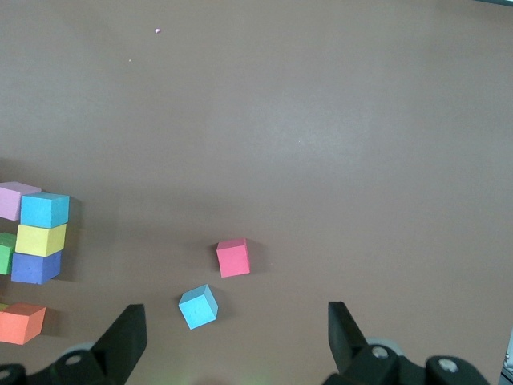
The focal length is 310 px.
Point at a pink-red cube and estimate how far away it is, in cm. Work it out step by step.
Pixel: (232, 252)
Endpoints: (219, 260), (248, 255)
Span in the image = sqrt((248 - 219)^2 + (260 - 255)^2) = 29 px
Real span: about 6.0 cm
Distance = focal length * real span / span in the image = 310 * 6.0 / 29 = 64.1 cm
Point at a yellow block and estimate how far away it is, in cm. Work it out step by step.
Pixel: (34, 241)
Endpoints: (40, 227), (41, 255)
Span in the image = sqrt((41 - 40)^2 + (255 - 227)^2) = 28 px
Real span: about 5.7 cm
Distance = focal length * real span / span in the image = 310 * 5.7 / 28 = 63.1 cm
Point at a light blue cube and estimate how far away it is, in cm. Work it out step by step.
Pixel: (198, 305)
Endpoints: (191, 290), (205, 323)
Span in the image = sqrt((205 - 191)^2 + (323 - 290)^2) = 36 px
Real span: about 7.4 cm
Distance = focal length * real span / span in the image = 310 * 7.4 / 36 = 63.7 cm
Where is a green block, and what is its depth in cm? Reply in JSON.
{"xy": [8, 240], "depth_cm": 63.5}
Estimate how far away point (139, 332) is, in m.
0.141
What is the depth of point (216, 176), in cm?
66.8
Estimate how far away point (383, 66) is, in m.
0.645
